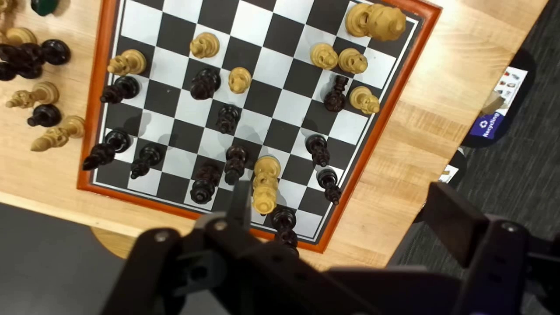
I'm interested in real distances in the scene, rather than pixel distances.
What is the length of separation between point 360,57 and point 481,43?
0.603ft

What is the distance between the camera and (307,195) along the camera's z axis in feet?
1.499

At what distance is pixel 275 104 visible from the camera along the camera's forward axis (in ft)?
1.332

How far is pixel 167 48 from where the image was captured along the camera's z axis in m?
0.376

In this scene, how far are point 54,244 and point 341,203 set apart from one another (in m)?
1.705

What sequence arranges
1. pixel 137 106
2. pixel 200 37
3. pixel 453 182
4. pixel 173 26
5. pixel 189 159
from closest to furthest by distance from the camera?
pixel 200 37
pixel 173 26
pixel 137 106
pixel 189 159
pixel 453 182

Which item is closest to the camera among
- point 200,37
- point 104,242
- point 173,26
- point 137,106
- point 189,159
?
point 200,37

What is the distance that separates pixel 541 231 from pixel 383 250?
1.812 m

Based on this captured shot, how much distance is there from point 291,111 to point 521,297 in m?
0.347

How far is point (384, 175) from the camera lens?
1.545ft

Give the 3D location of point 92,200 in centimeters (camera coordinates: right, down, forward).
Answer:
(-27.4, 6.2, 46.9)

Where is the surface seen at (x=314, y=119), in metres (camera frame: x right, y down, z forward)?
(0.044, -0.049, 0.415)

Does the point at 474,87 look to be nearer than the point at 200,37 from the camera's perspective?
No

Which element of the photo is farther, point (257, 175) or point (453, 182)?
point (453, 182)

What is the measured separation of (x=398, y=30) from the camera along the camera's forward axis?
0.856 feet

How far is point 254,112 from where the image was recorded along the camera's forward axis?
0.409 meters

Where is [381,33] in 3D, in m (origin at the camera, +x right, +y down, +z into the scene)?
(0.088, -0.108, 0.279)

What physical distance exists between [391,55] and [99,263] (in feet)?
5.877

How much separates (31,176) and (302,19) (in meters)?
0.428

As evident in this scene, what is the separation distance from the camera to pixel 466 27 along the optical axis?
396mm

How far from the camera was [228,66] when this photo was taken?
38.6 cm

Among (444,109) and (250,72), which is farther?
(444,109)

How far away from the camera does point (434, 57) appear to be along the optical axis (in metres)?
0.408
